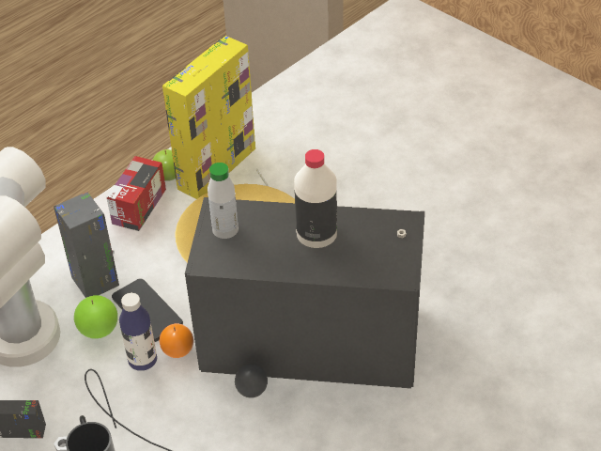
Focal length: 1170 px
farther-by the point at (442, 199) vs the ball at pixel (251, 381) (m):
0.36
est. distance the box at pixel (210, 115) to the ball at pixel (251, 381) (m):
0.56
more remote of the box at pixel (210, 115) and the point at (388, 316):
box at pixel (210, 115)
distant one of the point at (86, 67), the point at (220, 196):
point at (86, 67)
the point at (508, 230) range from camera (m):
2.27
